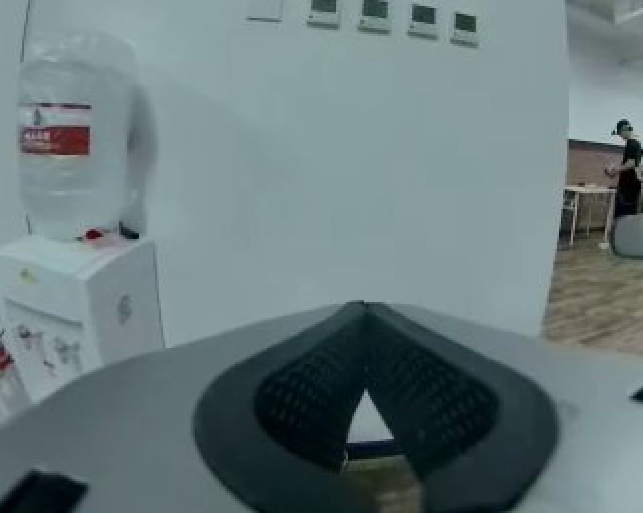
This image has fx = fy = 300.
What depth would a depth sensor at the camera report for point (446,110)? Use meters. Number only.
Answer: 0.67
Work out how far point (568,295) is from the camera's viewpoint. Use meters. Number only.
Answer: 2.17
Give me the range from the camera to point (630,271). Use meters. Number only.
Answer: 2.36
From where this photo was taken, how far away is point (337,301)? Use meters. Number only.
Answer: 0.85
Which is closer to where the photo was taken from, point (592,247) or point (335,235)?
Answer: point (335,235)
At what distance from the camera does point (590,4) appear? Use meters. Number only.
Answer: 1.77
